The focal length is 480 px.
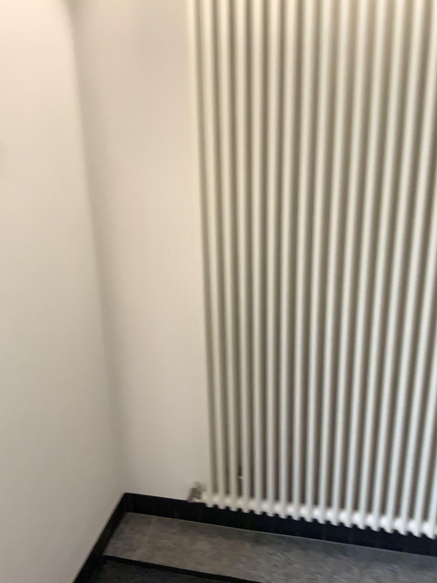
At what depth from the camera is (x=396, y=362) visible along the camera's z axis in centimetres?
153

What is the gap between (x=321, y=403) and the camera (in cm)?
165

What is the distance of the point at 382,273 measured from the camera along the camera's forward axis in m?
1.47

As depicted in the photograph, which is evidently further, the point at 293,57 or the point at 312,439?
the point at 312,439

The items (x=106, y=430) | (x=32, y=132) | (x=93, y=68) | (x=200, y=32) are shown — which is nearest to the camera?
(x=32, y=132)

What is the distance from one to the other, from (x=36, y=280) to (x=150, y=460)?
0.99 m

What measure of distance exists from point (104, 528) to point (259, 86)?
5.41 ft

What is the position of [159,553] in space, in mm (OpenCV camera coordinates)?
(-218, 1002, 1811)

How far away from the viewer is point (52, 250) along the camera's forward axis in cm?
138

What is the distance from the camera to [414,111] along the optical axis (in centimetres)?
130

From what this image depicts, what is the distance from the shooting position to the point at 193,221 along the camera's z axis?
1.61m

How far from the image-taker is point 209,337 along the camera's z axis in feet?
5.46

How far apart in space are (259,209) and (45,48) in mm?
741

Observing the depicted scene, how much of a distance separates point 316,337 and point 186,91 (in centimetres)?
88

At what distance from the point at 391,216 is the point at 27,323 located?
106 cm

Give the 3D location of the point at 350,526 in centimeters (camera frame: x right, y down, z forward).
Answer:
(48, 87, 175)

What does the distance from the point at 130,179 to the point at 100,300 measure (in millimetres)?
441

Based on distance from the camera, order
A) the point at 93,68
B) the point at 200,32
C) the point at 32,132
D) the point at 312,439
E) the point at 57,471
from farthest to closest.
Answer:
1. the point at 312,439
2. the point at 93,68
3. the point at 57,471
4. the point at 200,32
5. the point at 32,132

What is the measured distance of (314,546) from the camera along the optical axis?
182 cm

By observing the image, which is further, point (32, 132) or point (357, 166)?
point (357, 166)

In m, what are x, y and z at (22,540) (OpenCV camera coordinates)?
(-0.52, 0.68, 1.30)

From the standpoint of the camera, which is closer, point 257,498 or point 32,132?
point 32,132

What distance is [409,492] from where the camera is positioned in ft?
5.41
